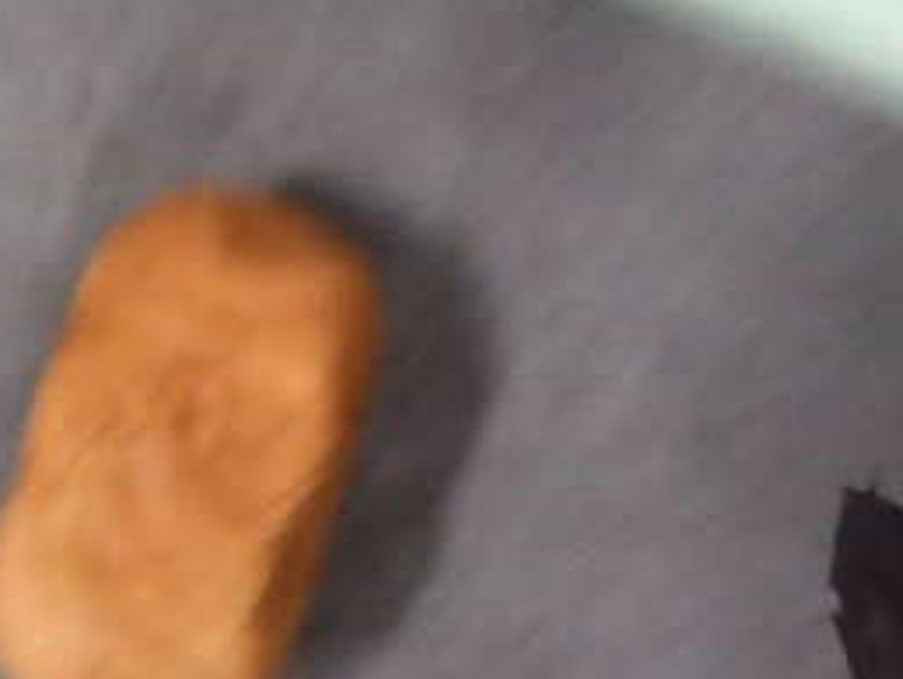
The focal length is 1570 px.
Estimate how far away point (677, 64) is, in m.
0.277
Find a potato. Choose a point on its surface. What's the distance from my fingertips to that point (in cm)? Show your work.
Where the fingertips would meet: at (271, 552), depth ≈ 12.3 cm
Potato: at (166, 519), depth ≈ 24.1 cm
Forward = object depth - fingertip depth = 24.1 - 12.3 = 11.8 cm
Right of the fingertips ≈ -1.5 cm
Down from the fingertips ≈ 2.3 cm
Total distance = √(forward² + right² + down²) = √(11.8² + (-1.5)² + 2.3²) = 12.1 cm
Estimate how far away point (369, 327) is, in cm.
25.5
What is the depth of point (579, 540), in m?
0.265
